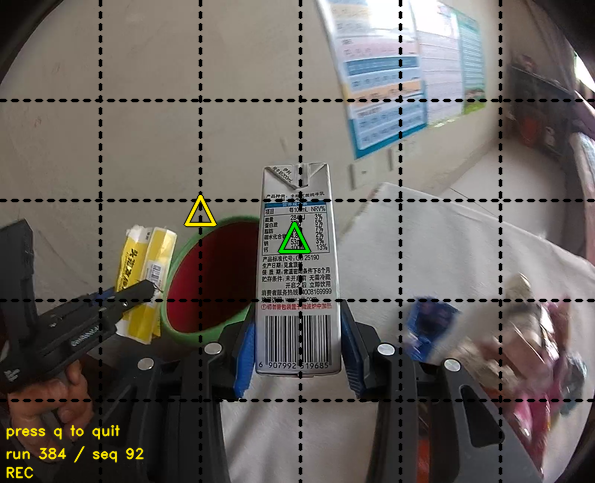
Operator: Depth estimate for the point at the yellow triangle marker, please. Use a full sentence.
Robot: In camera coordinates, the point at the yellow triangle marker has a depth of 45.9 cm.
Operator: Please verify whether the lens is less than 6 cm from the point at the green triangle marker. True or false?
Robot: False.
